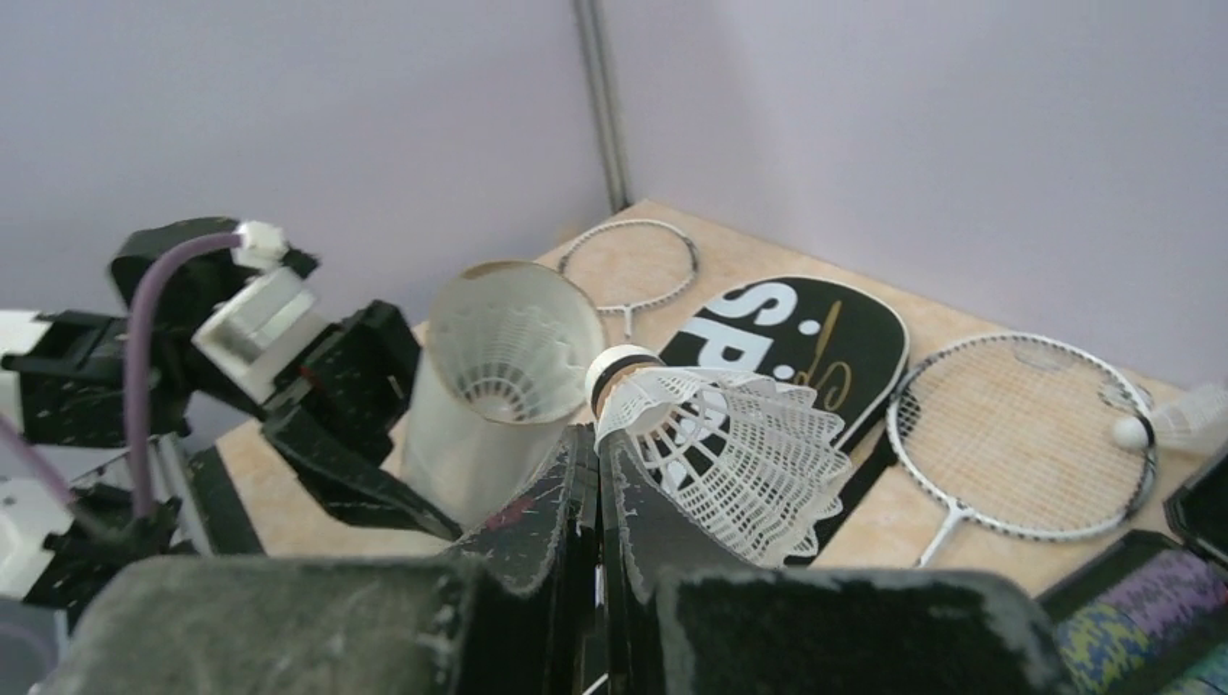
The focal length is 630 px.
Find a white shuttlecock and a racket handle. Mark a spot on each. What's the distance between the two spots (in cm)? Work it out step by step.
White shuttlecock: at (1183, 426), depth ≈ 49.1 cm
Racket handle: at (957, 513), depth ≈ 49.0 cm
Gap across the image ≈ 19.3 cm
Depth gap = 49.1 - 49.0 = 0.1 cm
Total distance = sqrt(gap across the image^2 + depth gap^2) = sqrt(19.3^2 + 0.1^2) = 19.3 cm
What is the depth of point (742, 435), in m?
0.165
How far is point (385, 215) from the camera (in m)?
0.823
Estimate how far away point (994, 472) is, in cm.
52.8
